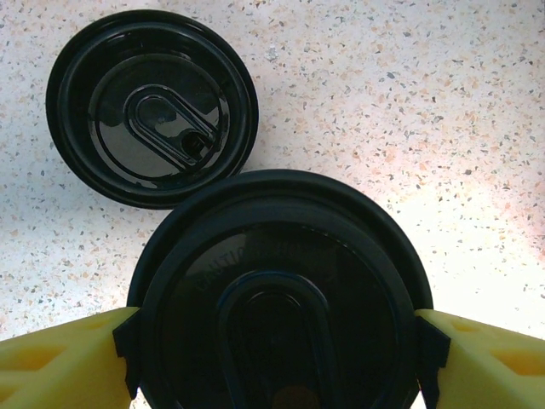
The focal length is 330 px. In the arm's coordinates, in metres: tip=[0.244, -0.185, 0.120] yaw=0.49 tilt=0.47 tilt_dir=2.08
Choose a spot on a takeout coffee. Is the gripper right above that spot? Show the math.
Takeout coffee: pixel (280, 297)
Where the gripper would land: (276, 325)
Gap right in the image: about 0.001 m
Gap up in the image: about 0.011 m
Image right, in the arm's axes = (cos(yaw), sin(yaw)) = (cos(0.49), sin(0.49)) = (0.882, 0.471)
Image up, in the arm's axes = (-sin(yaw), cos(yaw)) = (-0.471, 0.882)
Move = gap right * image right + gap up * image up = 0.001 * (0.882, 0.471) + 0.011 * (-0.471, 0.882) = (-0.004, 0.010) m
Goal = tip + move = (0.244, -0.185) + (-0.004, 0.010) = (0.240, -0.175) m
Length of the move = sqrt((-0.004)^2 + 0.010^2) = 0.011 m
Lined up (within 0.02 m)? 0.011 < 0.02, so yes
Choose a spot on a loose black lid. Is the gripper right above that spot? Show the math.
Loose black lid: pixel (152, 107)
Where the gripper would land: (276, 325)
Gap right in the image: about -0.062 m
Gap up in the image: about 0.081 m
Image right, in the arm's axes = (cos(yaw), sin(yaw)) = (cos(0.49), sin(0.49)) = (0.882, 0.471)
Image up, in the arm's axes = (-sin(yaw), cos(yaw)) = (-0.471, 0.882)
Move = gap right * image right + gap up * image up = -0.062 * (0.882, 0.471) + 0.081 * (-0.471, 0.882) = (-0.093, 0.042) m
Goal = tip + move = (0.244, -0.185) + (-0.093, 0.042) = (0.151, -0.143) m
Length of the move = sqrt((-0.093)^2 + 0.042^2) = 0.102 m
Lined up (within 0.02 m)? 0.102 >= 0.02, so no
